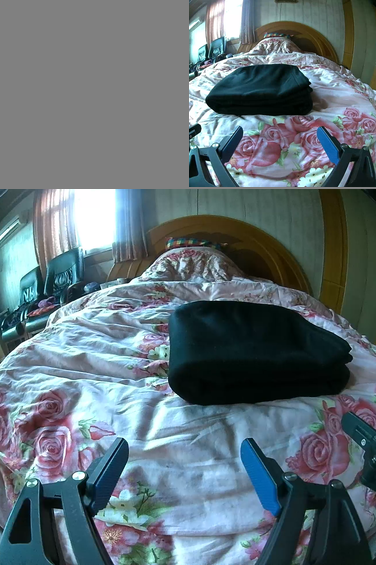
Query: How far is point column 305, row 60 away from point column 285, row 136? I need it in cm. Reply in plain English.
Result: The vector from point column 305, row 60 to point column 285, row 136 has a length of 61.3 cm.
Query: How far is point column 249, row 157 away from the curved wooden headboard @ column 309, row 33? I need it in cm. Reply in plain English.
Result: The vector from point column 249, row 157 to the curved wooden headboard @ column 309, row 33 has a length of 194.6 cm.
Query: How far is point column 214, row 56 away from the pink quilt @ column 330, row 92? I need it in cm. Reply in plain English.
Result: The vector from point column 214, row 56 to the pink quilt @ column 330, row 92 has a length of 236.7 cm.
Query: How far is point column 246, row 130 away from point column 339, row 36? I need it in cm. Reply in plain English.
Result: The vector from point column 246, row 130 to point column 339, row 36 has a length of 227.2 cm.
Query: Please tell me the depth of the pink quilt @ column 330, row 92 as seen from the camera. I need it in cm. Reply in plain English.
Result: The pink quilt @ column 330, row 92 sits 27.2 cm from the camera.
